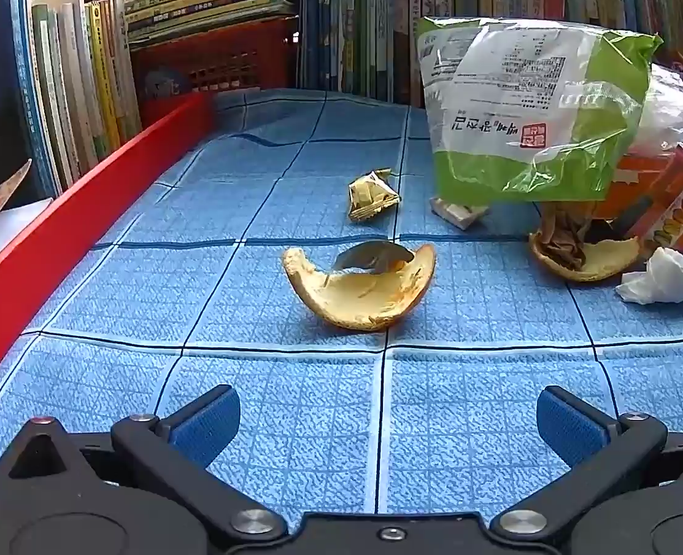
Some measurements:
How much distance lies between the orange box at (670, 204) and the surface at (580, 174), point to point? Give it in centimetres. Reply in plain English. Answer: The distance of the orange box at (670, 204) from the surface at (580, 174) is about 7.2 cm.
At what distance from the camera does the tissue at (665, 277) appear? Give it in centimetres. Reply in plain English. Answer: Along the camera's viewing axis, the tissue at (665, 277) is 21.9 cm out.
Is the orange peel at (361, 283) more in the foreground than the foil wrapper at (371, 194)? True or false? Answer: true
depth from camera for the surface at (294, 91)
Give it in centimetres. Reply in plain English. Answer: The camera sees the surface at (294, 91) at a depth of 55.7 cm.
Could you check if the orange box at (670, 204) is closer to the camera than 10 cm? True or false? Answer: false
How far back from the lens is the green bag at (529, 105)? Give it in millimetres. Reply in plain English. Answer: The estimated depth of the green bag at (529, 105) from the camera is 291 mm.
